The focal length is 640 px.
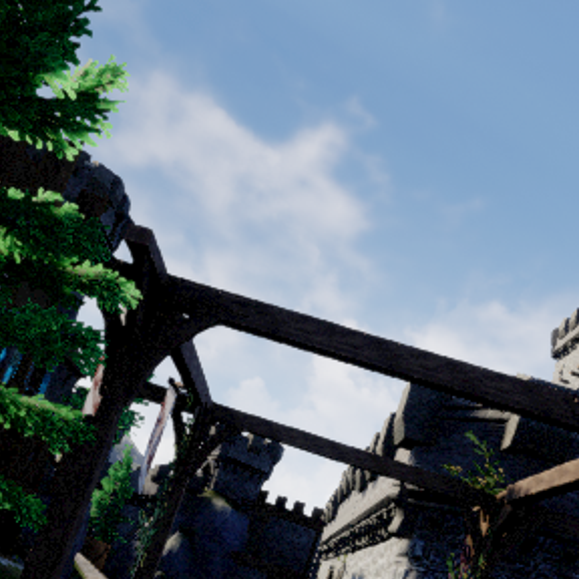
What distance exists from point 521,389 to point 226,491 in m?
56.2

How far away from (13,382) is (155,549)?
477 inches

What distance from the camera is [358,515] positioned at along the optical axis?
25475mm

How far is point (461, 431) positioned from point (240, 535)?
43023mm

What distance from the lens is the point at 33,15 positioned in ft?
14.8

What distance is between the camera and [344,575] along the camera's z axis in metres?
27.7

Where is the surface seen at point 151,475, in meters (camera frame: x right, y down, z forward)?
(-13.38, 18.10, 59.15)

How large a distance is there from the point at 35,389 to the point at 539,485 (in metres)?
34.9

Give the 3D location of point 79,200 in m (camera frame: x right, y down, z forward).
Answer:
(-8.13, -3.17, 25.50)

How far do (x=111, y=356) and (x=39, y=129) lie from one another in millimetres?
2558

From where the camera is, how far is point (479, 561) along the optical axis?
456 inches

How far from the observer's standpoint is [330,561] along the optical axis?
38.1 metres

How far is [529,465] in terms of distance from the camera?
51.4ft

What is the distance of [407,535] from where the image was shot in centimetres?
1697

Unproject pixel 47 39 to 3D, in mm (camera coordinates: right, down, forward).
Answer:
(-1597, -1562, 4545)

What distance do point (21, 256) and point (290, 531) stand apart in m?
61.1

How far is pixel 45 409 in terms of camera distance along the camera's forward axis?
4.95m

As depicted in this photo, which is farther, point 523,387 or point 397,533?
point 397,533

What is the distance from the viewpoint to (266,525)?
200 feet
